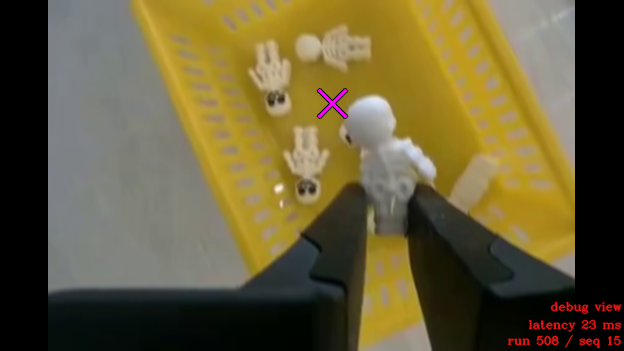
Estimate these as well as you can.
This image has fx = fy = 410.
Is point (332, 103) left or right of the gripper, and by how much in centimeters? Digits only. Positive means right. -2.2
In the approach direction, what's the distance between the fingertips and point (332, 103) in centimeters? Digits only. 8.9
